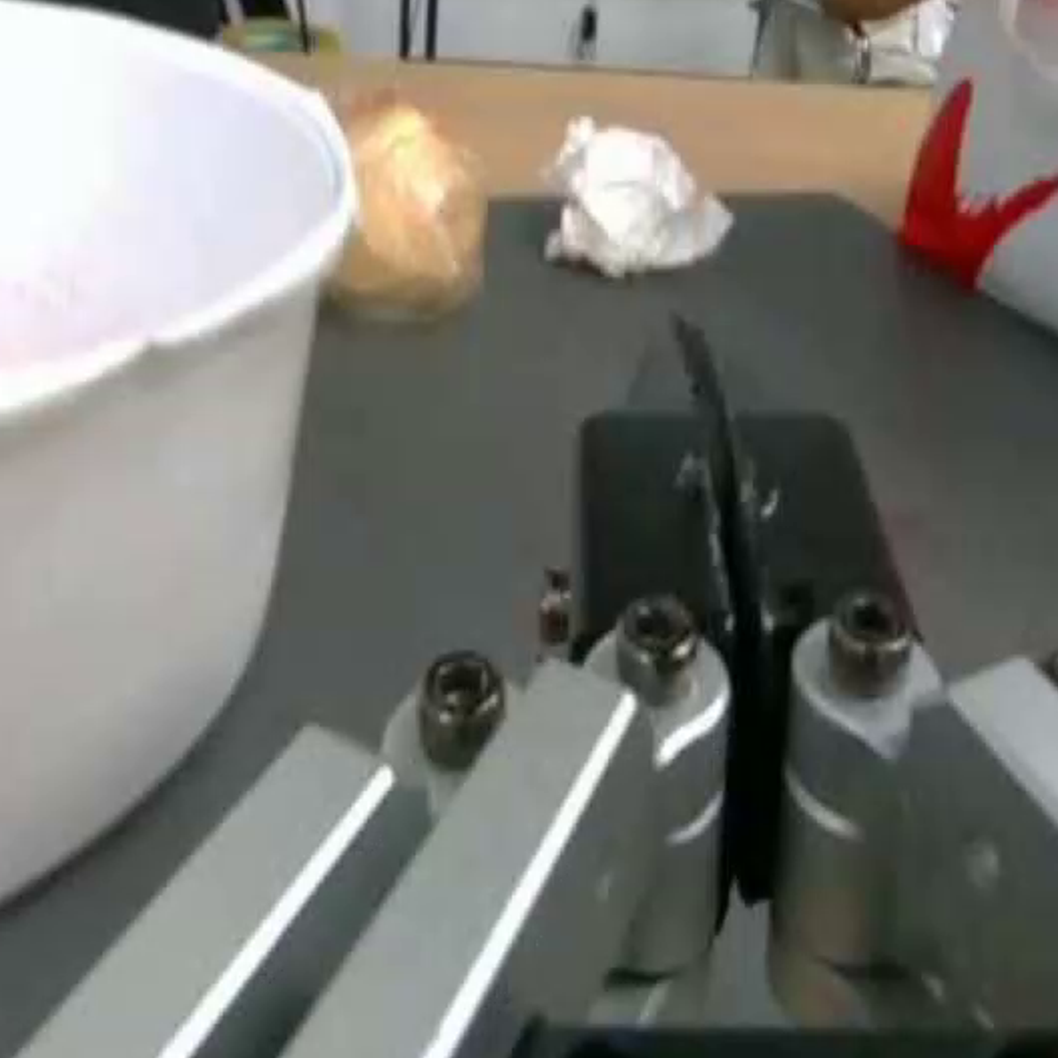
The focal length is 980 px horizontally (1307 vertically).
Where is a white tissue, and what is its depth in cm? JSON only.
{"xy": [639, 211], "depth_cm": 47.1}
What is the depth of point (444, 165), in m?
0.40
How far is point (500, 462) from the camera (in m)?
0.33
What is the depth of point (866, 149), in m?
0.74
